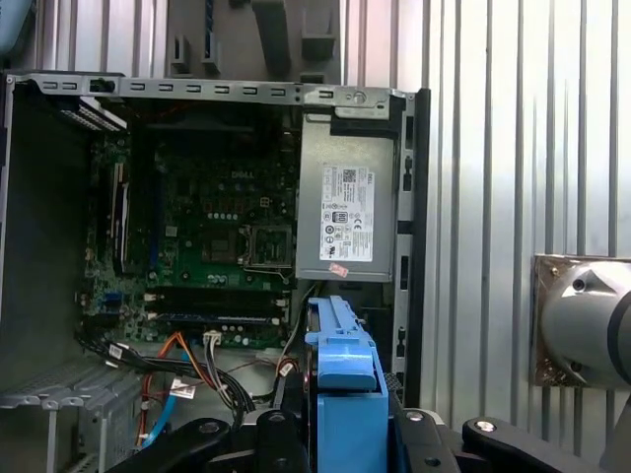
1. Could you check if the disk at column 342, row 361 is closer to the camera than 0.2 metres?
Yes.
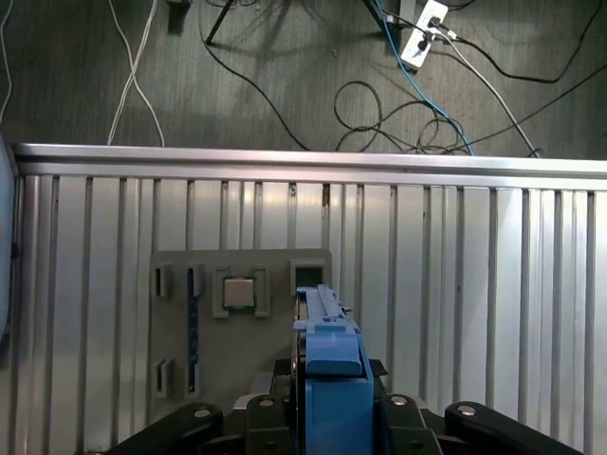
2. Could you check if the floor at column 285, row 77 is closer to the camera than 2 metres?
Yes.
